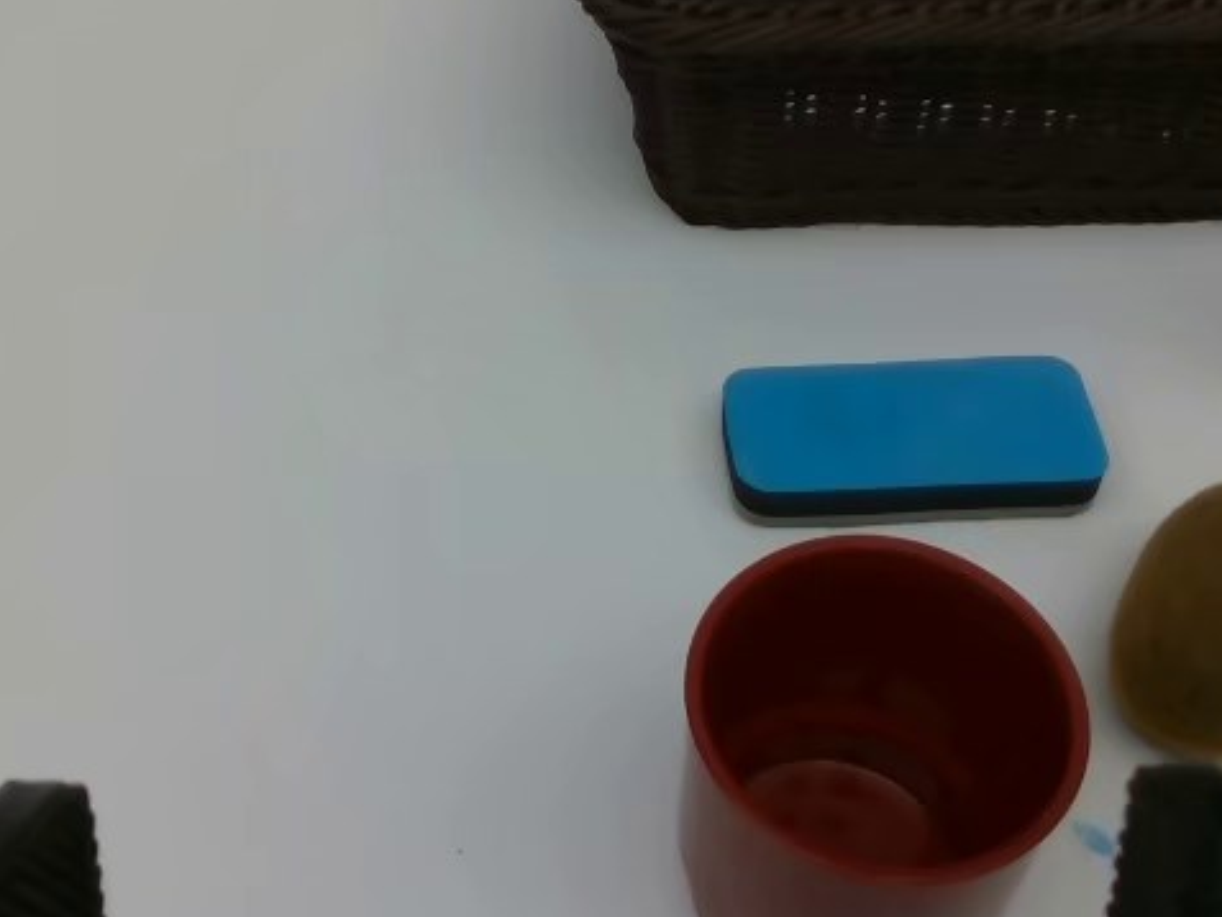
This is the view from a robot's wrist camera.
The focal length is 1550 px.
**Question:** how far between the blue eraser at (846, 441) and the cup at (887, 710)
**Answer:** roughly 10.2 cm

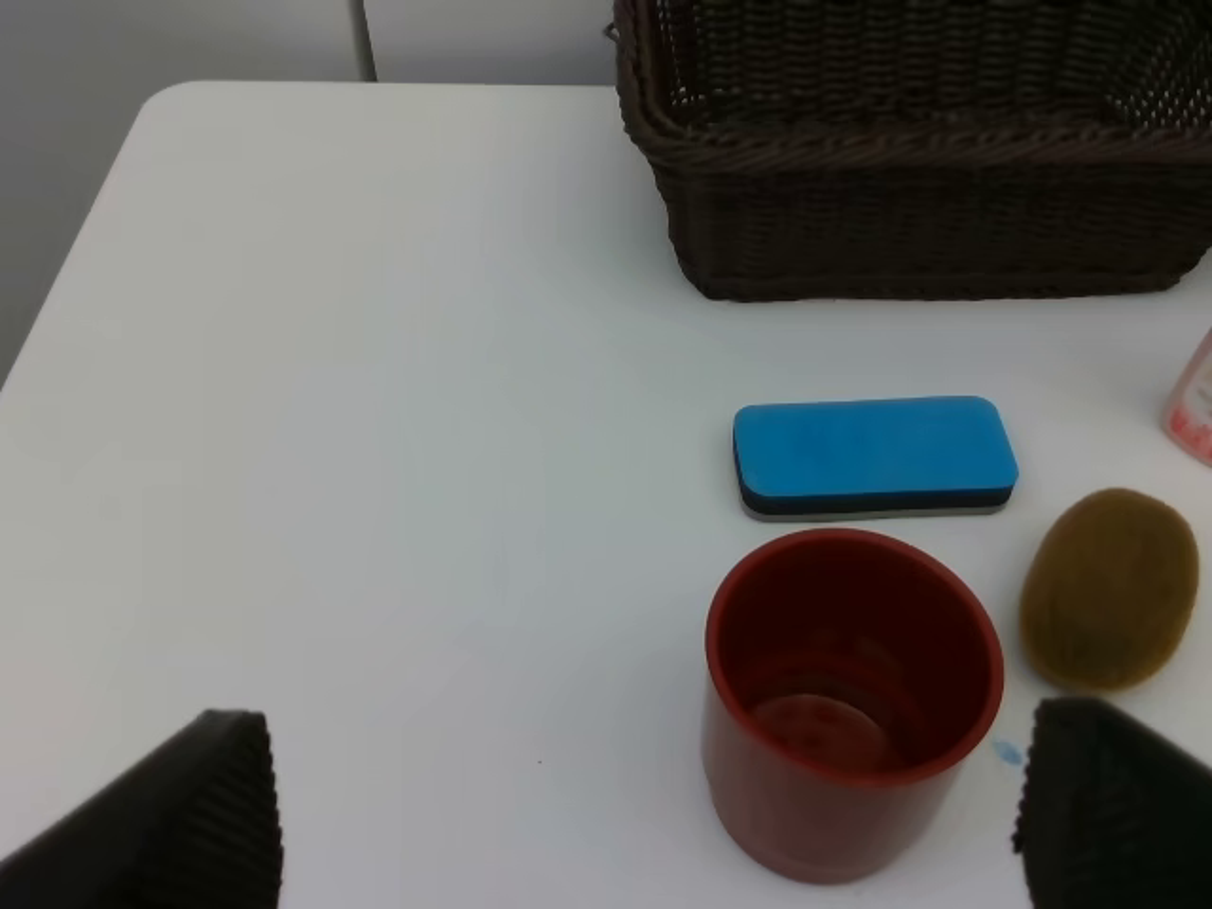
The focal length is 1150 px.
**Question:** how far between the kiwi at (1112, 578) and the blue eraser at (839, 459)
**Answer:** roughly 11.6 cm

